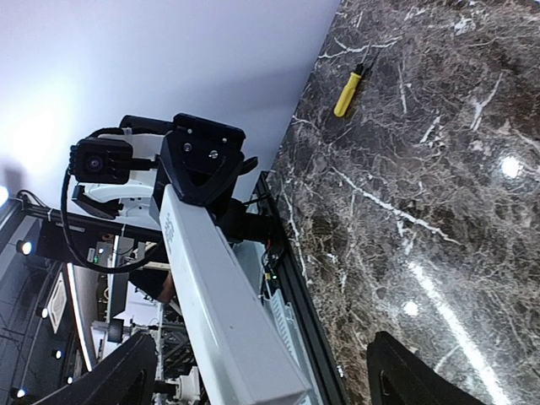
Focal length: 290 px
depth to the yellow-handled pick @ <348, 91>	45cm
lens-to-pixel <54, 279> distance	392cm
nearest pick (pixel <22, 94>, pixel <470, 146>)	pixel <470, 146>
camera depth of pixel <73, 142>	65cm
